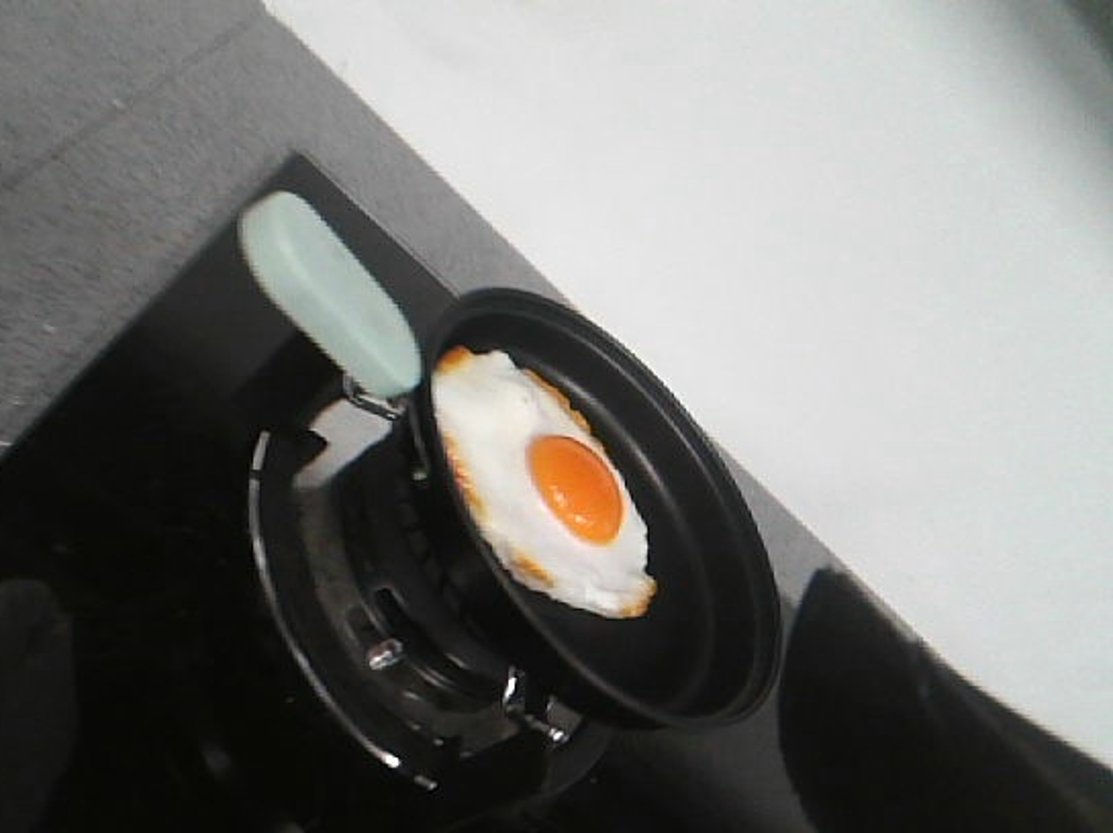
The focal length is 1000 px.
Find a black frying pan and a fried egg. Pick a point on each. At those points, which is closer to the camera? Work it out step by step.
Black frying pan: at (705, 593), depth ≈ 38.1 cm
Fried egg: at (546, 484), depth ≈ 33.5 cm
Comparison: 33.5 < 38.1
Closer to the camera: fried egg
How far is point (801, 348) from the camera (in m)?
0.598
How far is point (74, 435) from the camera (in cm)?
30.4
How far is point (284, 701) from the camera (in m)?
0.304
